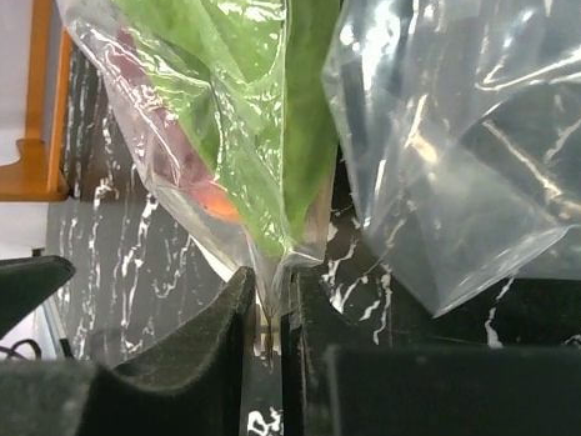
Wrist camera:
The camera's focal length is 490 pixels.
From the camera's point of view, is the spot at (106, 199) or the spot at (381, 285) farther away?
The spot at (106, 199)
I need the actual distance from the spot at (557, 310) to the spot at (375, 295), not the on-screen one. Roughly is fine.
6 centimeters
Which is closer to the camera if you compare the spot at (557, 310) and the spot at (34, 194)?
The spot at (557, 310)
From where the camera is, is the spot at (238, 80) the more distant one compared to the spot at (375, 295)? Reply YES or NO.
NO
